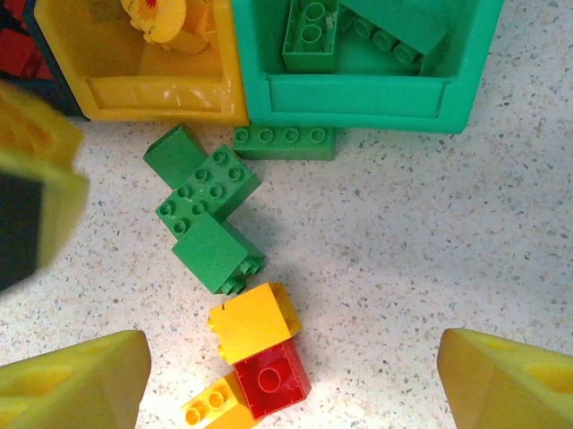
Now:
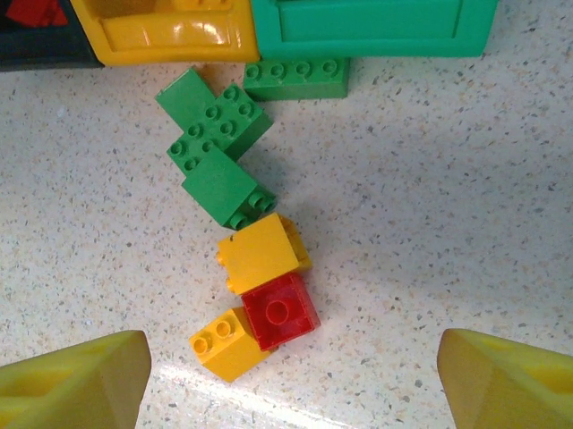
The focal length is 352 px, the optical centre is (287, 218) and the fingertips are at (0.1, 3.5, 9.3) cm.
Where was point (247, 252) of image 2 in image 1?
[239, 320]
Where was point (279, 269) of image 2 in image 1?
[271, 338]
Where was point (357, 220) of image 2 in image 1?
[345, 283]
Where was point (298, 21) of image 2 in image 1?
[288, 94]
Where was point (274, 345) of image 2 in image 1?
[266, 414]
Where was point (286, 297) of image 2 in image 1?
[277, 364]
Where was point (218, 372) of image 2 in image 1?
out of view
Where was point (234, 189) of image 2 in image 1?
[225, 257]
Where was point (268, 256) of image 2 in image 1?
[259, 325]
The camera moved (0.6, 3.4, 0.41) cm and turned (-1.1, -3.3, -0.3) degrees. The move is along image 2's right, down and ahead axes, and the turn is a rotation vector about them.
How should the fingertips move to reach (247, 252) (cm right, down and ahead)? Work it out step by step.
Match in image 1: (239, 320)
Lens distortion: small
Corrected for the turn = (239, 320) rotated by (1.1, 3.3, 0.3) degrees = (259, 312)
Disparity in y = 312 - 252 = 60 px
Pixels from centre = 312 - 218 = 94 px
Depth = (focal length * move down - pixels from centre * move ahead) / disparity = (352 * 3.4 - 94 * 0.41) / 60 = (1196.8 - 38.54) / 60 = 1158.26 / 60 = 19.3 cm
Right of the camera = (x - centre x) * depth / focal length = (247 - 287) * 19.3 / 352 = -2.2 cm
Down from the camera = (y - centre y) * depth / focal length = (252 - 218) * 19.3 / 352 = 1.9 cm
Offset = (right, down, depth) - fingertips = (-2.2, 1.9, 19.3) - (0.1, 3.5, 9.3) = (-2.3, -1.6, 10.0) cm
Between the fingers? no
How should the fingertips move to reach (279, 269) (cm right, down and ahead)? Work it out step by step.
Match in image 1: (271, 338)
Lens distortion: small
Corrected for the turn = (271, 338) rotated by (1.1, 3.3, 0.3) degrees = (291, 330)
Disparity in y = 330 - 269 = 61 px
Pixels from centre = 330 - 218 = 112 px
Depth = (focal length * move down - pixels from centre * move ahead) / disparity = (352 * 3.4 - 112 * 0.41) / 61 = (1196.8 - 45.92) / 61 = 1150.88 / 61 = 18.9 cm
Right of the camera = (x - centre x) * depth / focal length = (279 - 287) * 18.9 / 352 = -0.4 cm
Down from the camera = (y - centre y) * depth / focal length = (269 - 218) * 18.9 / 352 = 2.7 cm
Offset = (right, down, depth) - fingertips = (-0.4, 2.7, 18.9) - (0.1, 3.5, 9.3) = (-0.5, -0.8, 9.6) cm
Between the fingers? no
